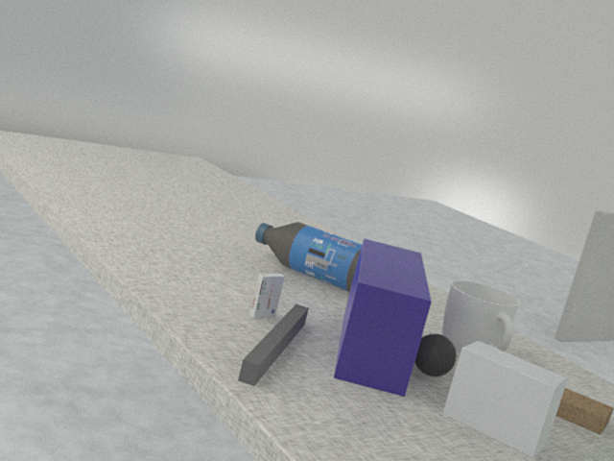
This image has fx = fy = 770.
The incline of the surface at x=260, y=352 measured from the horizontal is 1 deg.
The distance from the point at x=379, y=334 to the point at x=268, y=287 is 171 mm.
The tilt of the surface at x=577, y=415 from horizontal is 90 deg.
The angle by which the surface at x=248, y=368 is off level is 89 deg.
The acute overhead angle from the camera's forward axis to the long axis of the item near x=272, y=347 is 11 deg.
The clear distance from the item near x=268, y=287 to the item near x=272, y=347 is 19 mm.
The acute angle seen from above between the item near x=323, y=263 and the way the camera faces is 63 deg.
